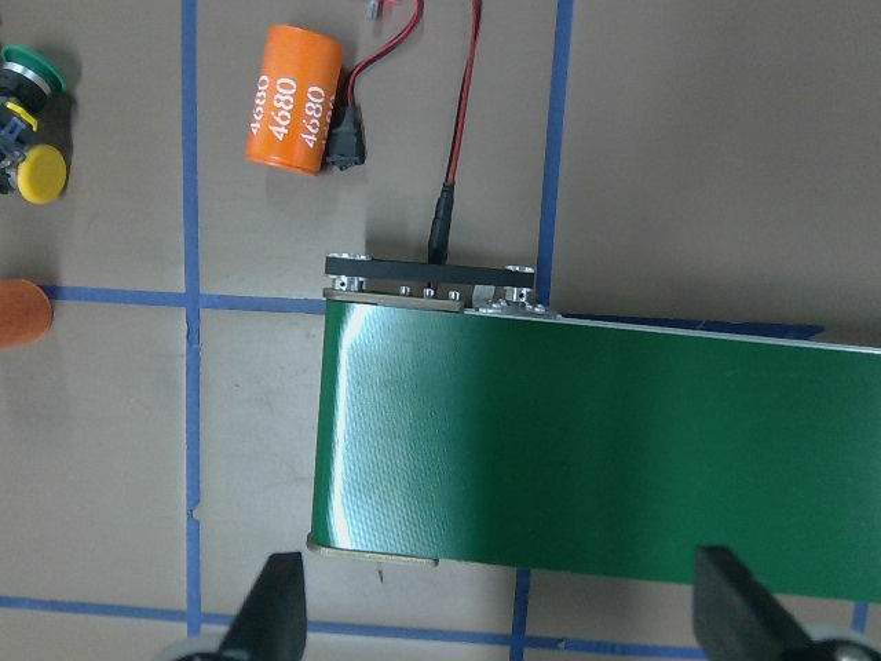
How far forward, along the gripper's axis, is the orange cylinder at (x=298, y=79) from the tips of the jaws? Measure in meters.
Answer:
approximately 0.236 m
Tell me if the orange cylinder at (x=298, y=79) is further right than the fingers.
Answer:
no
